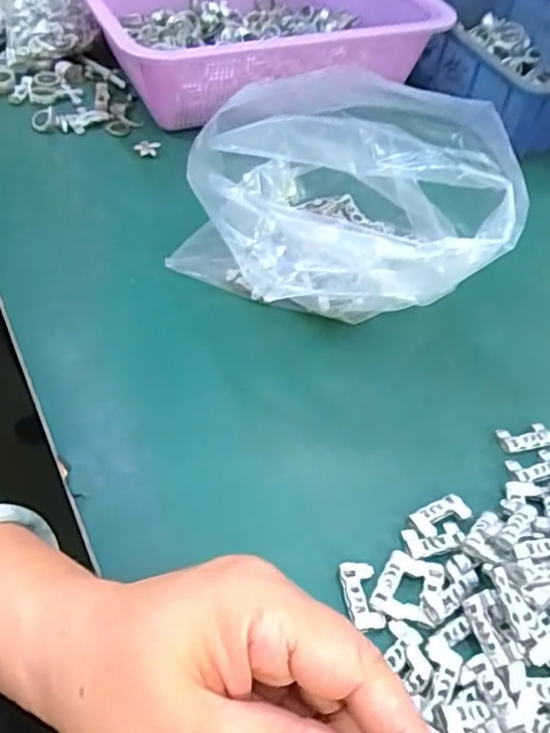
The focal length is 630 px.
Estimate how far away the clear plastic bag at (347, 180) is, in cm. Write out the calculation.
Opposite edges: (194, 195), (529, 195)
Real size ≈ 20.8 cm
Apparent size = 529 - 194 = 335 px
Depth = focal length × real size / apparent size = 630 × 20.8 / 335 = 39.1 cm
